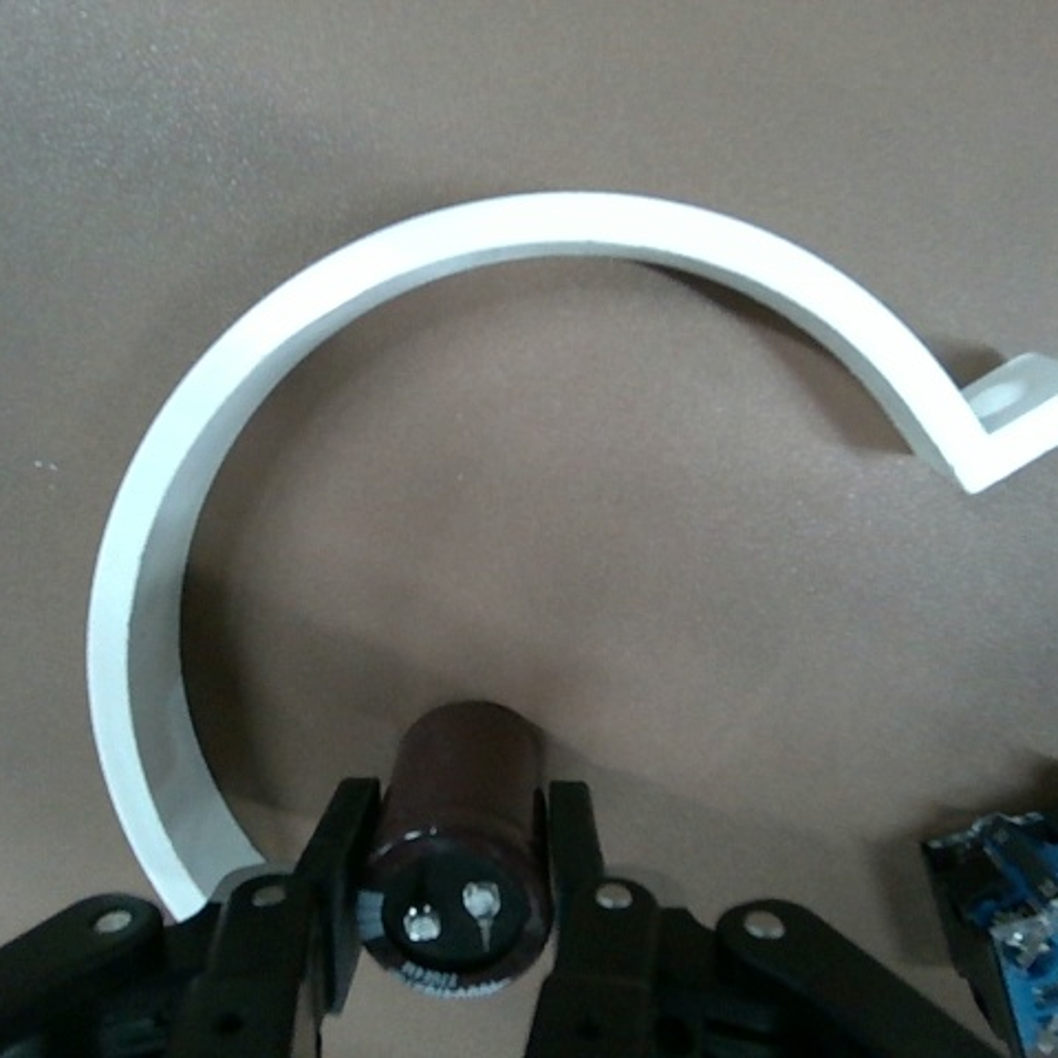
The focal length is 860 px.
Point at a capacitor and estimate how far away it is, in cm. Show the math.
Position in the image: (459, 761)
Edge pixels: (447, 704), (459, 991)
Size in the image = √((459 − 447)² + (991 − 704)²) = 287 px
Real size ≈ 5.0 cm
Distance = focal length × real size ÷ size in the image = 860 × 5.0 ÷ 287 = 15.0 cm
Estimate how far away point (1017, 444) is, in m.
0.13
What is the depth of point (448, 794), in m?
0.14
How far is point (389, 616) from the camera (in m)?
0.16
